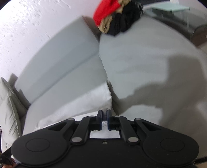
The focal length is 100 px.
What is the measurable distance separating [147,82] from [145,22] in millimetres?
270

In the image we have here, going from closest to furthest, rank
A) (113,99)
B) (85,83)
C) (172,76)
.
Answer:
(172,76) → (113,99) → (85,83)

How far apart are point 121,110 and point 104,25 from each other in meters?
0.370

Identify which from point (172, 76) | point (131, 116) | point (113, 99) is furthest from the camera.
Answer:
point (113, 99)

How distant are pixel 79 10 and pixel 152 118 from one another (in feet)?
2.197

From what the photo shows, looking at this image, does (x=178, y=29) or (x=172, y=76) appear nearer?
(x=172, y=76)

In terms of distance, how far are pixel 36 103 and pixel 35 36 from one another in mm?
484

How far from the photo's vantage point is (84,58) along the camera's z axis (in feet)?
1.675

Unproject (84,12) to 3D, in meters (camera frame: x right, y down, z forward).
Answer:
(-0.137, -0.492, 0.454)

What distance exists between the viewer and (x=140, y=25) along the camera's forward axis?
0.947 feet

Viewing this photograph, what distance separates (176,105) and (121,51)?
0.795 ft

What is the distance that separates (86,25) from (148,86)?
0.460 meters

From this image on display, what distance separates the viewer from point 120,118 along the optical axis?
95 millimetres

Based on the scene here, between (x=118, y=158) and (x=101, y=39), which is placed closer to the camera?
(x=118, y=158)

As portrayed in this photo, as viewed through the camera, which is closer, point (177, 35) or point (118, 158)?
point (118, 158)

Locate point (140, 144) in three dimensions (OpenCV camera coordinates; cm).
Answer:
(2.3, 3.5, 5.4)

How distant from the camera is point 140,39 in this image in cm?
26.1

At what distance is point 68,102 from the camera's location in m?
0.365

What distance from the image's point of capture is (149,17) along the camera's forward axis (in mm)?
300

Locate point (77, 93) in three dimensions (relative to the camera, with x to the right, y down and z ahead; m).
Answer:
(-0.113, 0.011, 0.369)

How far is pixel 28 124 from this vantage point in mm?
491

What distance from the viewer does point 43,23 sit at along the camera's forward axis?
1.398 ft

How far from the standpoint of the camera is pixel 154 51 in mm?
214
